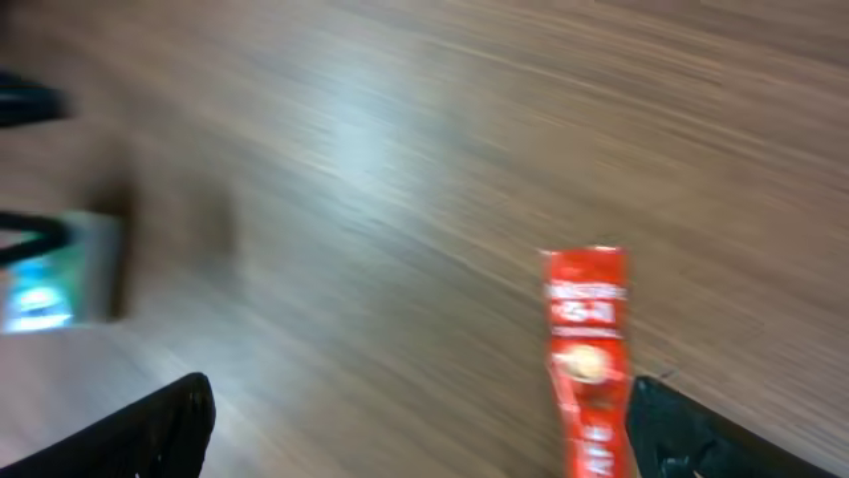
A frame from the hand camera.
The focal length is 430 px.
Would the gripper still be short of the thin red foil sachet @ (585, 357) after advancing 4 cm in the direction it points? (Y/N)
Y
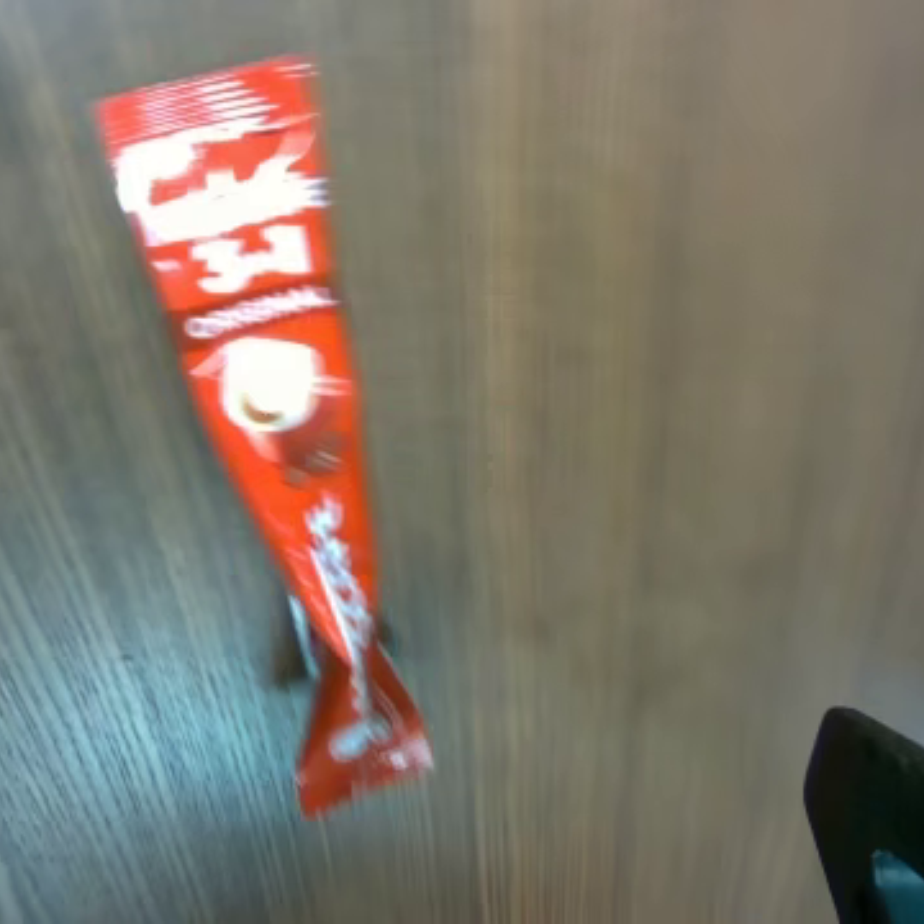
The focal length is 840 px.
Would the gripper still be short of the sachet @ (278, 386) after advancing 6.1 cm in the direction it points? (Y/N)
Y
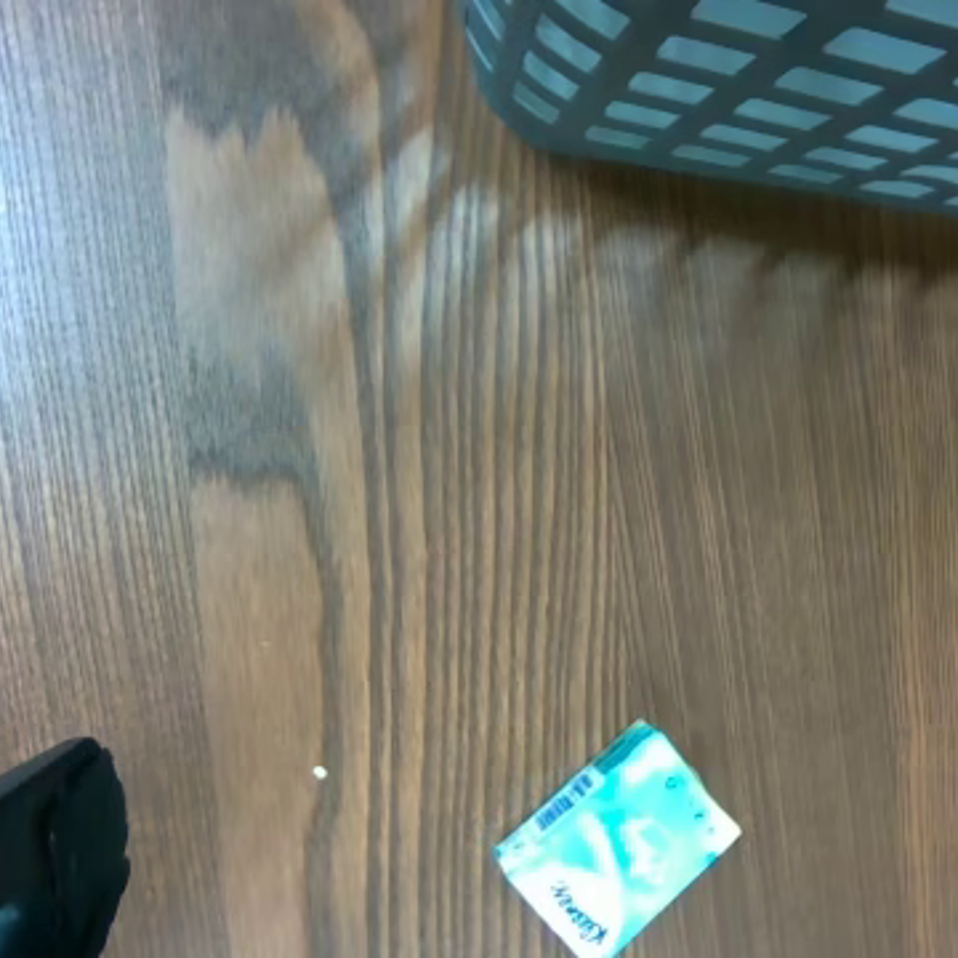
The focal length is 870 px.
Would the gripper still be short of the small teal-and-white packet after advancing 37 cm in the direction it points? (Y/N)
N
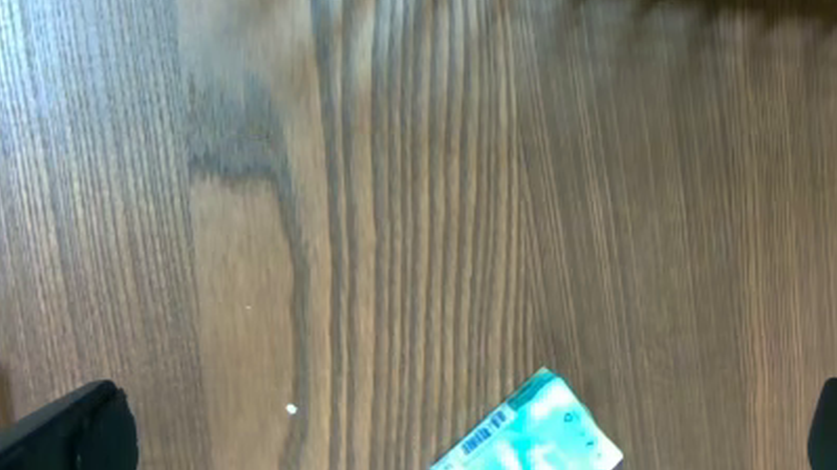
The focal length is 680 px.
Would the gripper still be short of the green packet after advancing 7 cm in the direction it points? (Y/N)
Y
